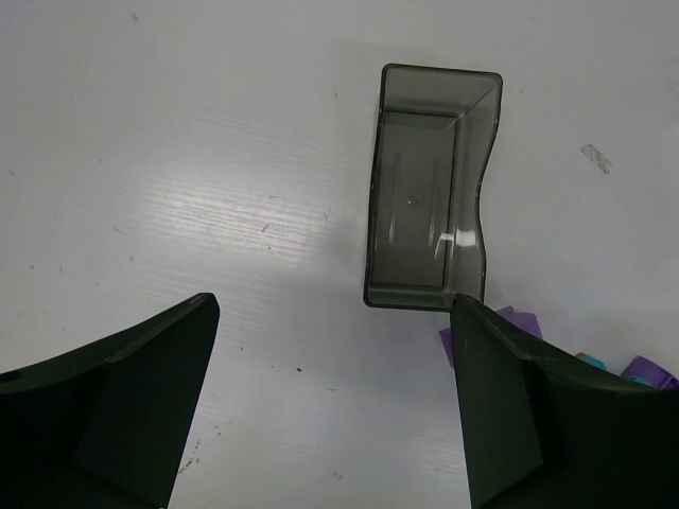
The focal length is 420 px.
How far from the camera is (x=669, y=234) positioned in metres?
0.343

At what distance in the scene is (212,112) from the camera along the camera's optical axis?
33.0 centimetres

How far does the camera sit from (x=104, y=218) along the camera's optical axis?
0.331m

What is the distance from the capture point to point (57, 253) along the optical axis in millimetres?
331

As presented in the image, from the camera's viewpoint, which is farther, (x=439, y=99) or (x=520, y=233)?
(x=520, y=233)

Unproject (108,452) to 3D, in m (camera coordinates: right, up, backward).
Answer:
(-0.044, -0.037, -0.079)

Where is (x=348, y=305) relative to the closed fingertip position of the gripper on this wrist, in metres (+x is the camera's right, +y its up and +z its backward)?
(0.013, -0.022, -0.189)

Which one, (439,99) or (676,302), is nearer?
(439,99)

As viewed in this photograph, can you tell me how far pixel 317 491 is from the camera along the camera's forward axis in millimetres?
343

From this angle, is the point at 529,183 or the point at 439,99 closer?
the point at 439,99

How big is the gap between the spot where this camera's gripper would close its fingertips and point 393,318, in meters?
0.199

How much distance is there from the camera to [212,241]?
33.4 centimetres

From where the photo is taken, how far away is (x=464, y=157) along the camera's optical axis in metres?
0.332

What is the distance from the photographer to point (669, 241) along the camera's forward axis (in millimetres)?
343

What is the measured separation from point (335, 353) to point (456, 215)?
149 mm

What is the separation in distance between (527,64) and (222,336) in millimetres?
332

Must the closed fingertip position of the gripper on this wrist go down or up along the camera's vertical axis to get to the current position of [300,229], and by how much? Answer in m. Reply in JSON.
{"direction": "up", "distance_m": 0.040}

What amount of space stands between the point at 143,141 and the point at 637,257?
414mm

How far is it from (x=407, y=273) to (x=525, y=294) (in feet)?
0.326

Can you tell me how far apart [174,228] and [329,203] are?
126mm

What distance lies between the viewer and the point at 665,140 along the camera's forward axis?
34.0cm

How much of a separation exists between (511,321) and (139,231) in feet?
0.969

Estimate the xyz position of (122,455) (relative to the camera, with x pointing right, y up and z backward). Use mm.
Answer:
(-44, -40, -84)

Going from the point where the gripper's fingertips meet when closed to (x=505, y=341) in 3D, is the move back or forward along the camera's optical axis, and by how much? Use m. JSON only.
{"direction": "back", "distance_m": 0.050}

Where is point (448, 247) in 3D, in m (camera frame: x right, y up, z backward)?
(0.088, 0.009, -0.339)
